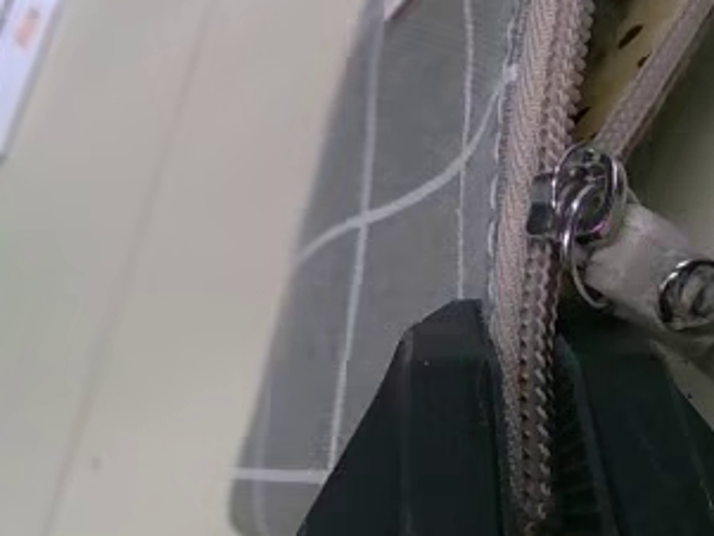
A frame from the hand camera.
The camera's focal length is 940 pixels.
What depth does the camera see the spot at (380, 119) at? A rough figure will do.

Roughly 15 cm.

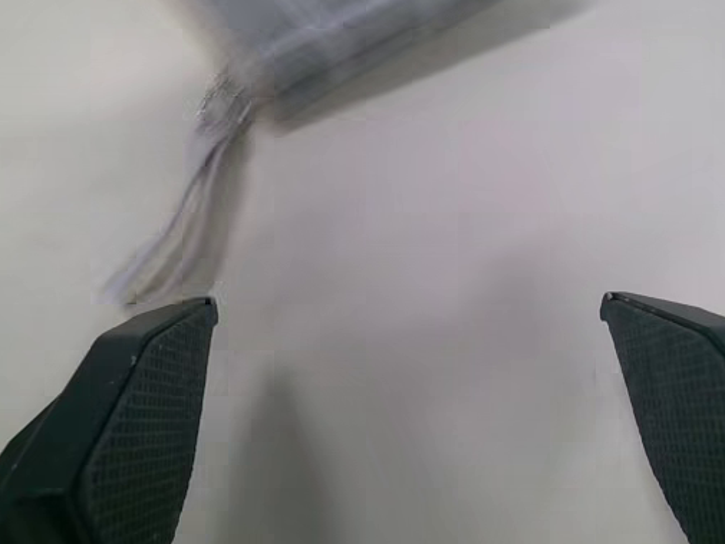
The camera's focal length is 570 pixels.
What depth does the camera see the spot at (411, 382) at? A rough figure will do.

Roughly 11 cm.

